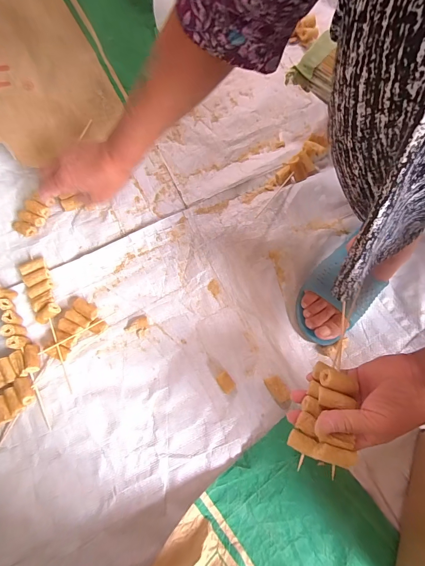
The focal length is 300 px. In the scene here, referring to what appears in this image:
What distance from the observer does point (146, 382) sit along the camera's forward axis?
1.467 ft

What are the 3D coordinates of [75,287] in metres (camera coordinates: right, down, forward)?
(-0.220, 0.007, 0.489)

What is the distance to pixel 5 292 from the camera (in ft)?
1.48

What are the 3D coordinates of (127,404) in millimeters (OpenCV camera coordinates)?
(-122, 175, 437)

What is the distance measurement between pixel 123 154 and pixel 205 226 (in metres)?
0.17

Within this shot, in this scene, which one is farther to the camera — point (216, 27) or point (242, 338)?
point (242, 338)

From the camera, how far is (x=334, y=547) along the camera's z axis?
1.256 ft

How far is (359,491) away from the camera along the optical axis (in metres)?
0.40

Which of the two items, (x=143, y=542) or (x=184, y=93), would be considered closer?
(x=184, y=93)

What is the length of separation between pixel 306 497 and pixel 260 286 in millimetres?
289

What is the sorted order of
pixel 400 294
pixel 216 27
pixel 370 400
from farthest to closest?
pixel 400 294
pixel 370 400
pixel 216 27

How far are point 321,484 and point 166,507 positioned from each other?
20.8 cm

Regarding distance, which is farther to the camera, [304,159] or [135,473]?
[304,159]

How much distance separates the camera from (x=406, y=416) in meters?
0.28

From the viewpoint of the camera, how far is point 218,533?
380mm

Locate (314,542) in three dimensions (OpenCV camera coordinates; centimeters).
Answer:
(12.9, 32.9, 38.5)

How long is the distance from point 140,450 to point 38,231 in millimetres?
383

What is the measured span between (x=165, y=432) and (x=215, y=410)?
0.250 ft

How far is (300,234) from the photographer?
49.7 cm

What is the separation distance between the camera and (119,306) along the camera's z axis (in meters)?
0.48

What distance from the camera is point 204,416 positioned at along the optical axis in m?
0.43

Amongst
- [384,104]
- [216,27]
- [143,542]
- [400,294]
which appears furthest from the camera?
[400,294]

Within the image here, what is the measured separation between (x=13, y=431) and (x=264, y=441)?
353 mm
